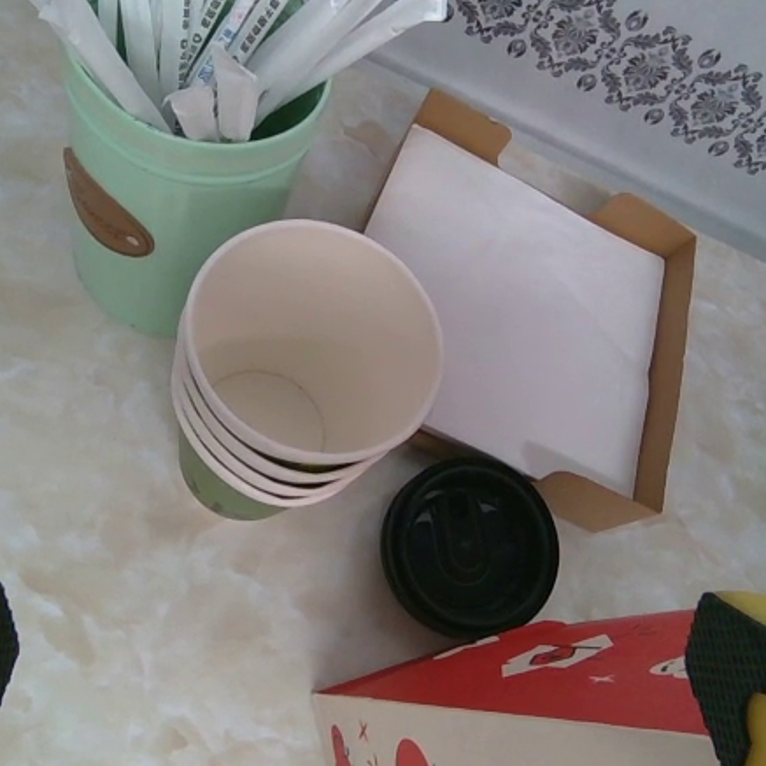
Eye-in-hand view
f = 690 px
Camera's view: is rightward or leftward the way to push the black lid located at 468,531 so it ends up touching the pale green cup located at 191,193?
A: leftward B: rightward
Answer: A
If the next step is grabbing the black lid located at 468,531, which way, left or right in the camera image, should the gripper head?
A: left B: right
Answer: B
Scanning this photo from bottom to top, which of the pale green cup located at 191,193 or the black lid located at 468,531 do you reach last?
A: the black lid B: the pale green cup
Answer: B
Which half of the picture would contain the pale green cup located at 191,193, left or right, after a flip that keeps the left and right edges where they are?
A: left B: right
Answer: A
If the screen darkens row by row starting at the top, which of the pale green cup located at 191,193 or the black lid located at 468,531 goes dark first?
A: the pale green cup B: the black lid
Answer: A
